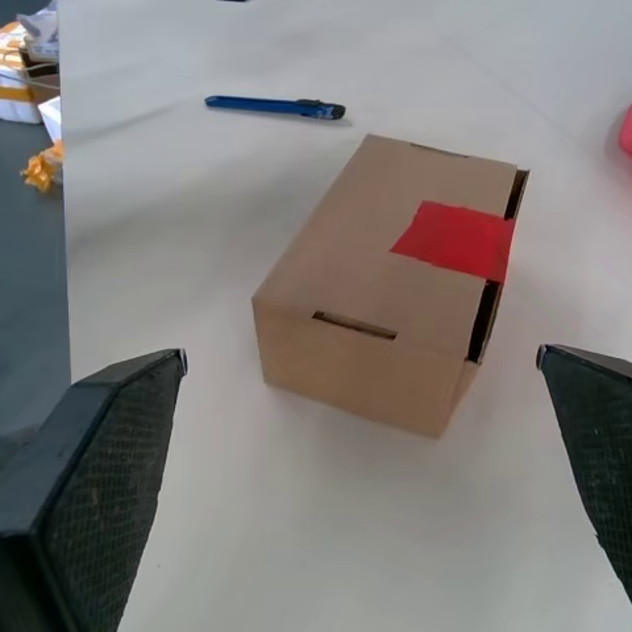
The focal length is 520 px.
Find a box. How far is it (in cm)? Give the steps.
Location: (374, 310)
Endpoints: (289, 247), (495, 308)
Apparent size = √((495 − 289)² + (308 − 247)²) = 215 px
Real size ≈ 9.4 cm
Depth = focal length × real size ÷ apparent size = 520 × 9.4 ÷ 215 = 22.7 cm
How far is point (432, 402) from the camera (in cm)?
22.0
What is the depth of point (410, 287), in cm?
22.5
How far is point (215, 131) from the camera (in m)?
0.423
